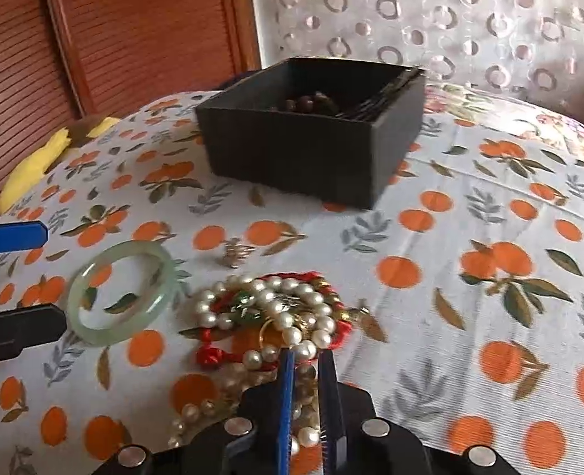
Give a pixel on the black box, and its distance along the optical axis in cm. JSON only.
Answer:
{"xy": [297, 151], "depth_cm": 19.7}

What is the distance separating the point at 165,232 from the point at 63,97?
0.85 meters

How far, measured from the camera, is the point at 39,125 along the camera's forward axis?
2.267ft

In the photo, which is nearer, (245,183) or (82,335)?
(82,335)

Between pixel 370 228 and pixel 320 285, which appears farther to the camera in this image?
pixel 370 228

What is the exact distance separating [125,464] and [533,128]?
1.22 metres

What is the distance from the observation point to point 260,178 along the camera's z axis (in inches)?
9.06

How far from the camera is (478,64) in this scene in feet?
5.21

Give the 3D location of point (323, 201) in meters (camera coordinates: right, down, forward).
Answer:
(0.020, -0.023, 0.213)

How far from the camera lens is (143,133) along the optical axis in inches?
14.15

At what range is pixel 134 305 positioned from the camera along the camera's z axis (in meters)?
0.17

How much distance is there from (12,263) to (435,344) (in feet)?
1.04

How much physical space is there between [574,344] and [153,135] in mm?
401

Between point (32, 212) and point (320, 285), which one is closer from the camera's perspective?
point (320, 285)

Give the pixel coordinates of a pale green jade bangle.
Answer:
(166,285)

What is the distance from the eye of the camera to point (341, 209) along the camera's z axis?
8.08 inches

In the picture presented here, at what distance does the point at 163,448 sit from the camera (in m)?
0.11

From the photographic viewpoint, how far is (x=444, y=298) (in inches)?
5.88

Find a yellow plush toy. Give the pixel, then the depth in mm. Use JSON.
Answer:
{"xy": [36, 162], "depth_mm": 472}

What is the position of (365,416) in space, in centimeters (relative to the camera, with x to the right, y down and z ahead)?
(1.9, 4.7, 8.0)
